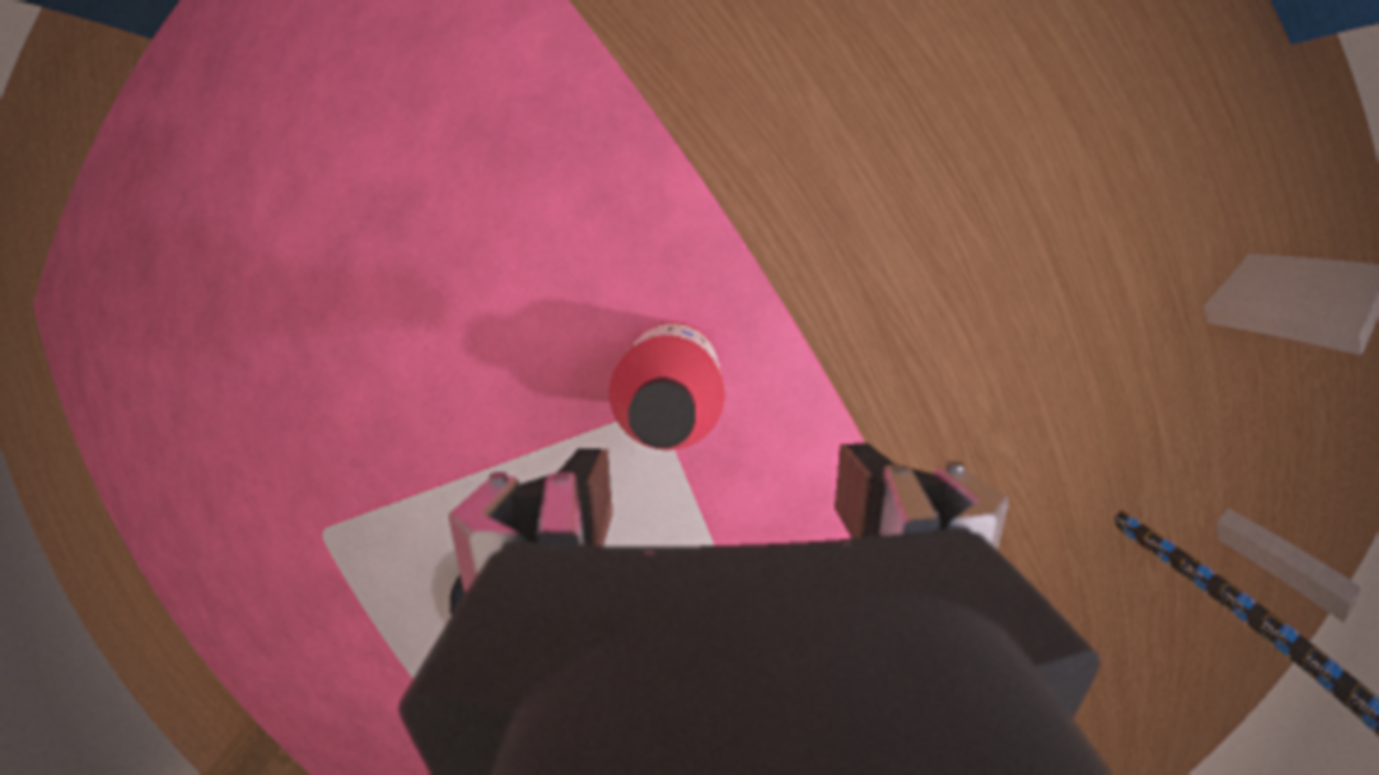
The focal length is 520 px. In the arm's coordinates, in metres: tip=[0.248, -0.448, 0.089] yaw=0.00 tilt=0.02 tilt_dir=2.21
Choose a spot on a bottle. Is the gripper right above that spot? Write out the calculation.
Bottle: at (662, 397)
Where the gripper would land: (711, 392)
Gap right in the picture: about -0.022 m
Gap up in the picture: about 0.005 m
Picture right, in the arm's axes = (cos(yaw), sin(yaw)) = (cos(0.00), sin(0.00)) = (1.000, 0.000)
Picture up, in the arm's axes = (-sin(yaw), cos(yaw)) = (0.000, 1.000)
Move = gap right * picture right + gap up * picture up = -0.022 * (1.000, 0.000) + 0.005 * (0.000, 1.000) = (-0.022, 0.005) m
Target = tip + move = (0.248, -0.448) + (-0.022, 0.005) = (0.226, -0.443) m
Distance to move = sqrt((-0.022)^2 + 0.005^2) = 0.023 m
Lined up (within 0.02 m)? 0.023 >= 0.02, so no
